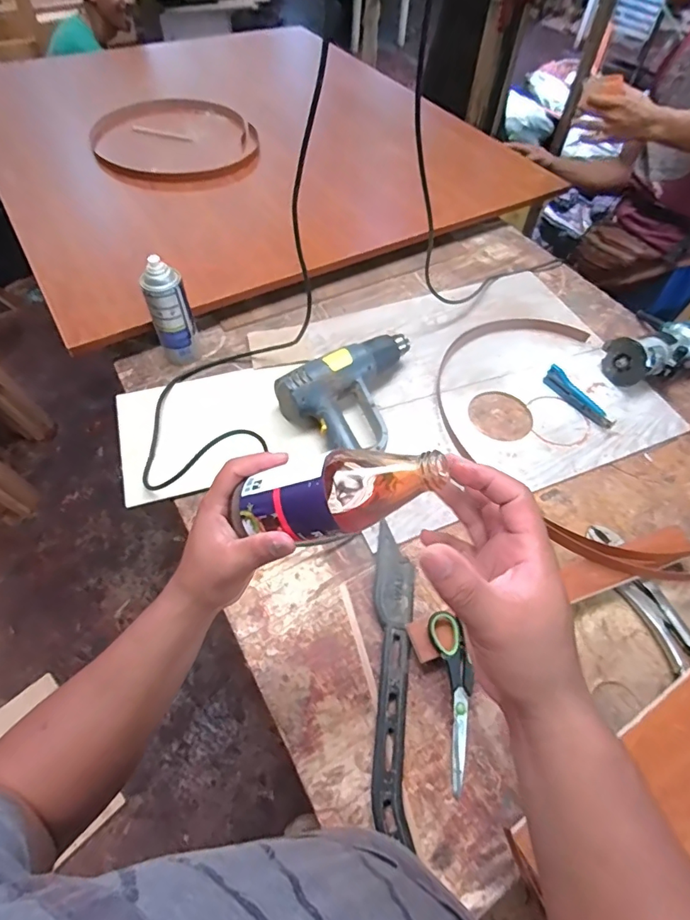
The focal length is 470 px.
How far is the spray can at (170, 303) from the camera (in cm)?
79.9
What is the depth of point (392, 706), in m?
0.574
